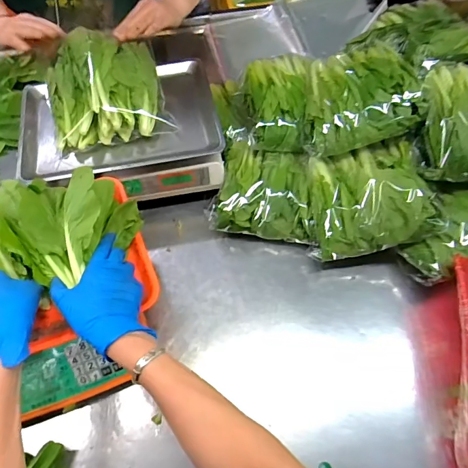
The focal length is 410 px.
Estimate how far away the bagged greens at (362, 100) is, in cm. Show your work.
Opposite edges: (306, 117), (419, 117)
True size ≈ 18.4 cm
Size in the image = 419 − 306 = 113 px
Distance from the camera = focal length × true size ÷ size in the image = 410 × 18.4 ÷ 113 = 66.8 cm
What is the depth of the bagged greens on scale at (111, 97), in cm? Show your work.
Opposite edges: (82, 27), (107, 145)
True size ≈ 20.9 cm
Size in the image = √((107 − 82)² + (145 − 27)²) = 121 px
Distance from the camera = focal length × true size ÷ size in the image = 410 × 20.9 ÷ 121 = 70.8 cm
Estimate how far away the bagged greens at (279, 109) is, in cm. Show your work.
Opposite edges: (275, 57), (275, 151)
True size ≈ 16.8 cm
Size in the image = 151 − 57 = 94 px
Distance from the camera = focal length × true size ÷ size in the image = 410 × 16.8 ÷ 94 = 73.3 cm
